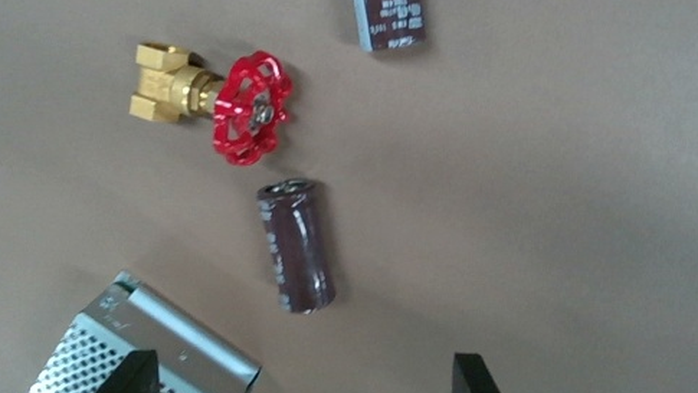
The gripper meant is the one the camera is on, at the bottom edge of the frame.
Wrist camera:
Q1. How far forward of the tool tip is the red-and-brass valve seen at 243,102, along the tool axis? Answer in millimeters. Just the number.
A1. 79

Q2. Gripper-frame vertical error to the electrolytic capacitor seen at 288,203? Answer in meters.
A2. up 0.041

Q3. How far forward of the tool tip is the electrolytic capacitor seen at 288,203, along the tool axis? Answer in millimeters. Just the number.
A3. 103

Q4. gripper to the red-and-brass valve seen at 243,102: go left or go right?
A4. left

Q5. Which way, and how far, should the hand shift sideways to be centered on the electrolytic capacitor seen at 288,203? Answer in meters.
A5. left 0.014

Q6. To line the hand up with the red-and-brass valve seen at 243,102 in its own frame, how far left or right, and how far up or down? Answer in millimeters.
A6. left 30; up 87

